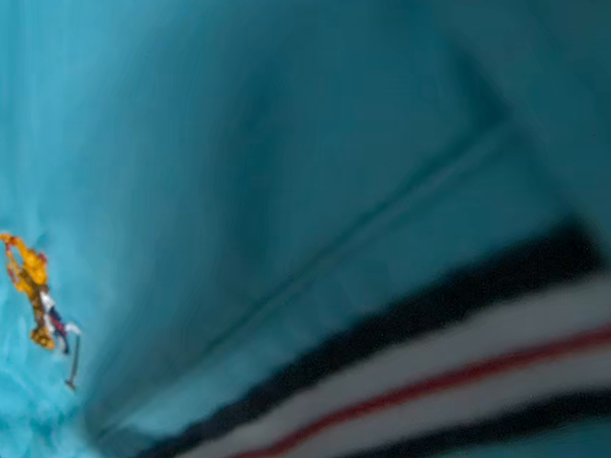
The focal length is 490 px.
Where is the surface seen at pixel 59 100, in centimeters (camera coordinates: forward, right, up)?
(8.3, -4.6, 2.3)

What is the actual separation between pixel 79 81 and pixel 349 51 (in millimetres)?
49

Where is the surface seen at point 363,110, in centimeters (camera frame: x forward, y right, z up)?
(6.1, 0.6, 1.3)

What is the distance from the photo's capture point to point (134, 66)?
0.242 ft

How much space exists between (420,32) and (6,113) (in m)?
0.083

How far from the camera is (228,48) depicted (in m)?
0.065

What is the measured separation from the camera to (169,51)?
0.070 meters

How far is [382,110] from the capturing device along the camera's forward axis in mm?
60

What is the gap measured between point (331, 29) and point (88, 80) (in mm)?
45

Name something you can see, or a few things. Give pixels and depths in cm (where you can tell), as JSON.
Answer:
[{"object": "small embroidered emblem", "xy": [36, 292], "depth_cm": 11.8}, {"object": "striped waistband", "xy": [386, 383]}]

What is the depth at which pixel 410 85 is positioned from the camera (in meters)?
0.058

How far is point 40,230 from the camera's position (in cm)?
10.4

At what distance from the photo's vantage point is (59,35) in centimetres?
7.8

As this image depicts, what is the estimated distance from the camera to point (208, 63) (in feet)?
0.222
